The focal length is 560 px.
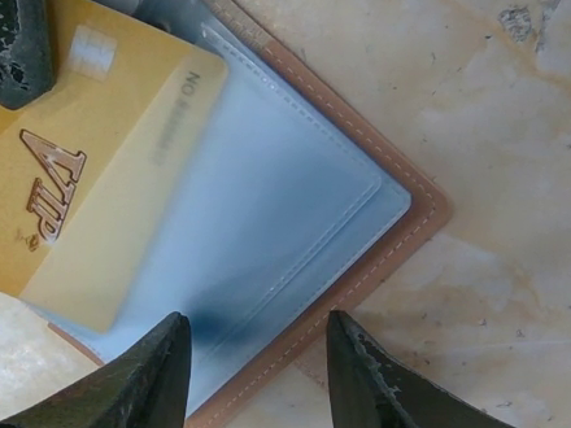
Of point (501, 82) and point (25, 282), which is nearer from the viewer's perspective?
point (501, 82)

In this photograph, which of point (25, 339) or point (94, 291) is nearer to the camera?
point (94, 291)

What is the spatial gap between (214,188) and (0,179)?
0.051m

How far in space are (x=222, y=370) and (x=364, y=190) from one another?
6.5cm

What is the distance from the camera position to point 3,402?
0.580 feet

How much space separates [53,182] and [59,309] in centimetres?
3.9

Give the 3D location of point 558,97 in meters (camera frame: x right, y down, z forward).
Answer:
(0.060, -0.025, 0.126)

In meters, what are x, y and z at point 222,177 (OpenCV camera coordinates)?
(-0.015, -0.008, 0.132)

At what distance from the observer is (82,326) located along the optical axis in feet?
0.501

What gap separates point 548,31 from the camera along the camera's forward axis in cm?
12.2

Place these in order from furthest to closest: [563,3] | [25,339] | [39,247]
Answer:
[25,339], [39,247], [563,3]

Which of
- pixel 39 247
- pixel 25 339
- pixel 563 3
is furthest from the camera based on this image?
pixel 25 339

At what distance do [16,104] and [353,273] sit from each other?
0.087m

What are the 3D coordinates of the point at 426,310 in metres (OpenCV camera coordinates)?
(0.037, 0.025, 0.146)

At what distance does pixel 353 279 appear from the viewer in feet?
0.477

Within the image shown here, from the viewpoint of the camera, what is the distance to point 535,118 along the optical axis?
0.128m

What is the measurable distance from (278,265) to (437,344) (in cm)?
5.0

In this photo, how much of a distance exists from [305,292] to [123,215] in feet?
0.158

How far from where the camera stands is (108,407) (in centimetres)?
8.0

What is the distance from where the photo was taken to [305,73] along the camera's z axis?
0.426 ft

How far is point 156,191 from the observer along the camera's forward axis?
0.440ft

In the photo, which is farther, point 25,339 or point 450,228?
point 25,339

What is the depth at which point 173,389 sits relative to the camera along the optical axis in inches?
4.43
